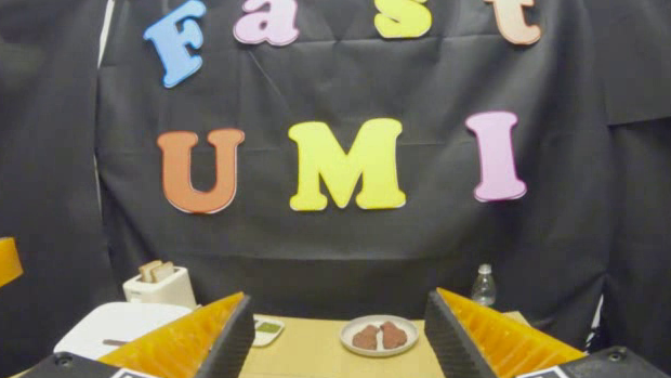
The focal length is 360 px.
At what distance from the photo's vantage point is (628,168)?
2.734ft

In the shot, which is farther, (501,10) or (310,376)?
(501,10)

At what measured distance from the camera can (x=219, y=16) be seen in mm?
1081

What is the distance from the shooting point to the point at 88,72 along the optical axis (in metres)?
0.928

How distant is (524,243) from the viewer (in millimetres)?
975

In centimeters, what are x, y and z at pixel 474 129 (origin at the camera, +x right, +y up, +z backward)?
(43.2, 20.3, -100.5)

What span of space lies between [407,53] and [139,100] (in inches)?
36.58

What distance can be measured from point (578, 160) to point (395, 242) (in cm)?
68.5

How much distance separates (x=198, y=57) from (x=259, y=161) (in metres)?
0.480

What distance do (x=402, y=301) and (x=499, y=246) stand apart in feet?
1.171

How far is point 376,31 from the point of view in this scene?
41.63 inches

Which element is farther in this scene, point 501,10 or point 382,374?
point 501,10

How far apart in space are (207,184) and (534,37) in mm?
1288

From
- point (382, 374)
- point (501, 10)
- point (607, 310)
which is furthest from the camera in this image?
point (501, 10)

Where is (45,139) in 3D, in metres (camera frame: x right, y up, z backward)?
(-0.985, 0.166, -0.868)

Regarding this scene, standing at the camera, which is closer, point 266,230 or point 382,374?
point 382,374

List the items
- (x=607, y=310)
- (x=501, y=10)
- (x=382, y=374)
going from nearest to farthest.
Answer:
(x=382, y=374)
(x=607, y=310)
(x=501, y=10)

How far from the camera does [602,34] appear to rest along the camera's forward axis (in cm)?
88.0

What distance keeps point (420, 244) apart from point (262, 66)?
0.823 m

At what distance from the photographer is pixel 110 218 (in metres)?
1.043

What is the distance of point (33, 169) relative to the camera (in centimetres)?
84.3

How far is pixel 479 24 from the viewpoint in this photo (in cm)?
102.1

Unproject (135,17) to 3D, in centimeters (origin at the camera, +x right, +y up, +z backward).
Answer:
(-74.8, 70.5, -99.0)
